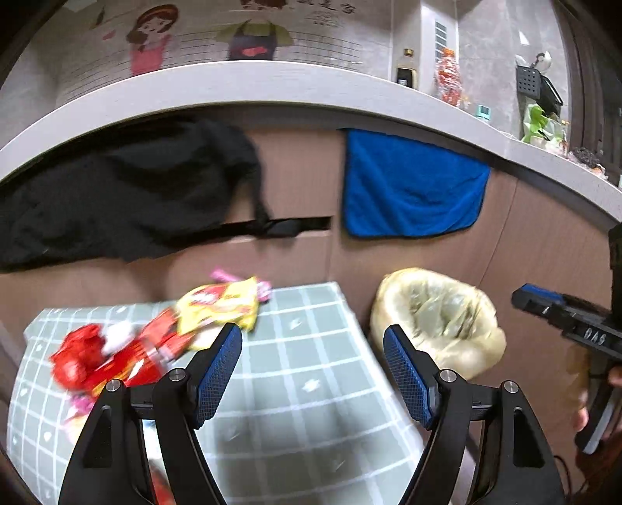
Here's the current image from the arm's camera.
Question: Is pixel (428, 133) located more distant from the camera compared to pixel (340, 367)? Format: JSON
Answer: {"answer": true}

Question: What is the true 3D distance from pixel (251, 118) to pixel (107, 275) in mm? Format: JSON
Answer: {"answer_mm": 325}

Question: Guess how far pixel (228, 424) is from the lens. Use mm. Format: JSON
Answer: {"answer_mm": 198}

